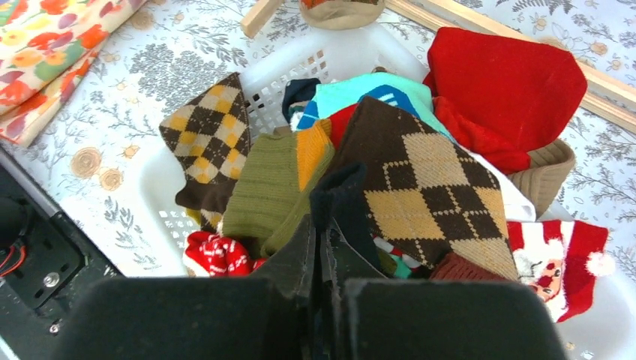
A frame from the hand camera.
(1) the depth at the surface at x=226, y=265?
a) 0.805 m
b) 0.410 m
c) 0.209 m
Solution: c) 0.209 m
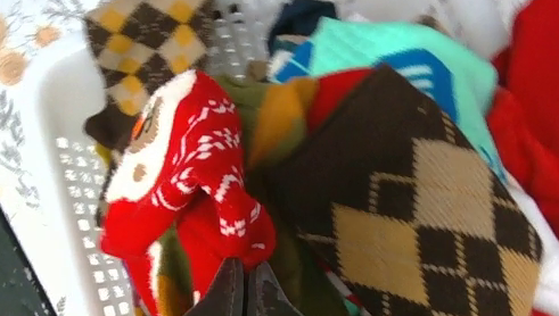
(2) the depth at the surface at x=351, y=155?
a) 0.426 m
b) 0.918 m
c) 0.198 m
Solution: c) 0.198 m
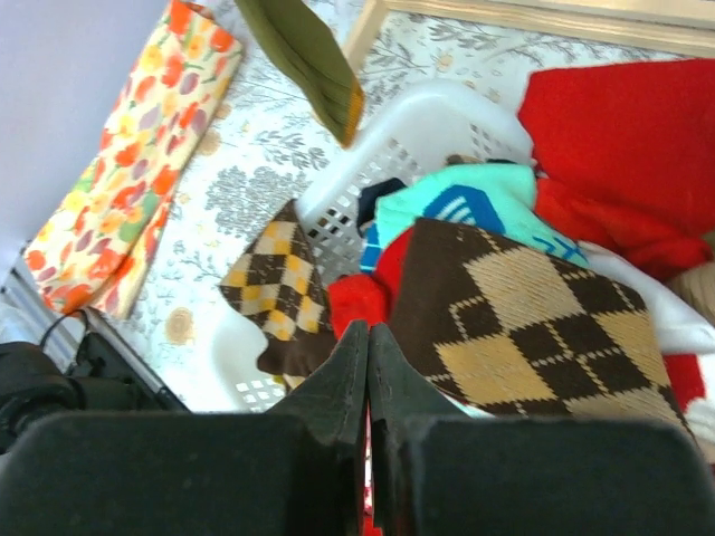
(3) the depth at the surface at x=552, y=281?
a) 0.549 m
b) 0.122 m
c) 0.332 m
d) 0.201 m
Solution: d) 0.201 m
